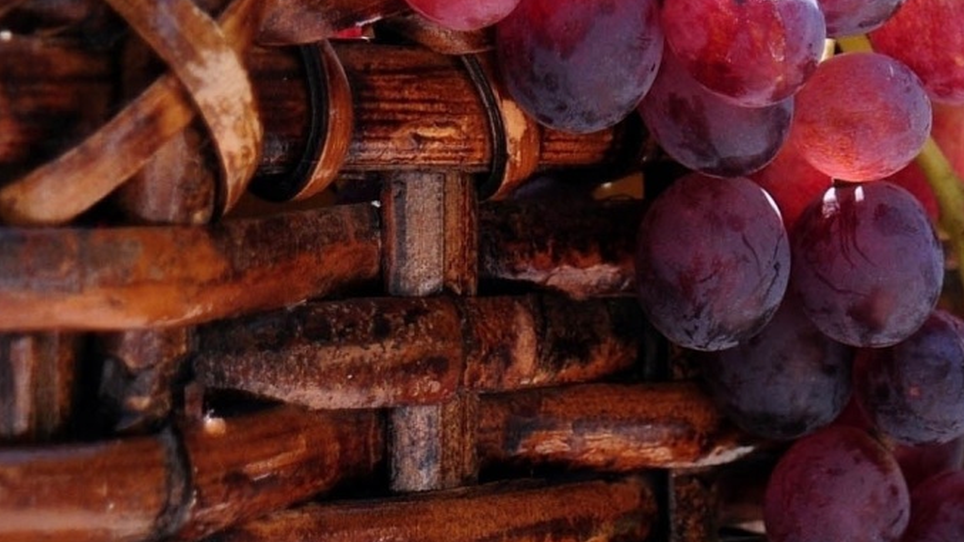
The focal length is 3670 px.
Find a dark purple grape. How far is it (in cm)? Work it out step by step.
Pixel: (712, 262)
Endpoints: (702, 349), (721, 177)
Size in pixels = √((721 − 702)² + (349 − 177)²) = 173 px
True size ≈ 1.9 cm
Distance from the camera = focal length × true size ÷ size in pixels = 3670 × 1.9 ÷ 173 = 40.3 cm
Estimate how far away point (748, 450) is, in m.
0.420
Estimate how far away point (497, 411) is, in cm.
39.8
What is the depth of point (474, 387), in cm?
39.3
